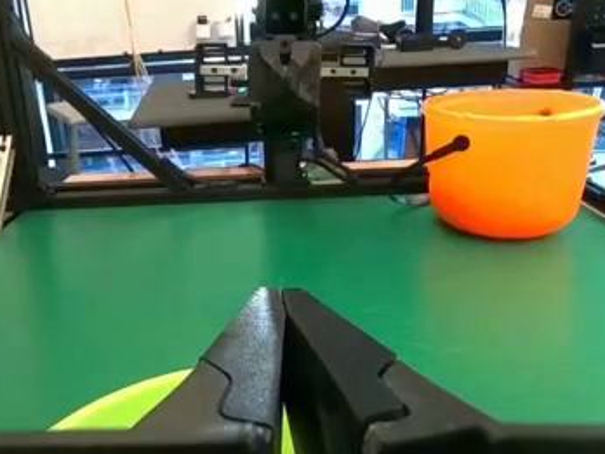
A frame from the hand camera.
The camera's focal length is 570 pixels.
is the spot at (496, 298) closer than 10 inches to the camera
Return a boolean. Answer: false
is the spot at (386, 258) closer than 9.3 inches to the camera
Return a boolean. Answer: false
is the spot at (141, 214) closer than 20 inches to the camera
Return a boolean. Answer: false
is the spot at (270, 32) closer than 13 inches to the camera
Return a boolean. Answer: false
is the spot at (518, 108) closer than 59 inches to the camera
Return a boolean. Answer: true
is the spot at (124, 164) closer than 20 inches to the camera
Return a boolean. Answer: false
